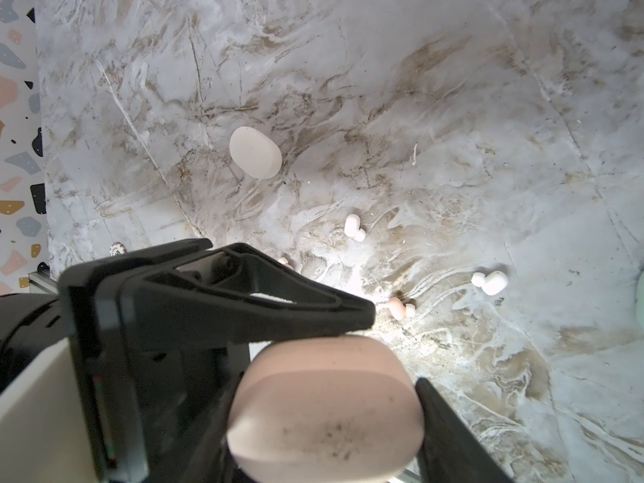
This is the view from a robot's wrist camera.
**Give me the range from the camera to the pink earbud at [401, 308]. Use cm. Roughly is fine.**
Approx. 26 centimeters

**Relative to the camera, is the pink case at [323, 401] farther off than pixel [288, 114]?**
No

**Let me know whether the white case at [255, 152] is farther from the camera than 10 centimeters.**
Yes

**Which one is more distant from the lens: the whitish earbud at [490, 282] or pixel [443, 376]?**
Pixel [443, 376]

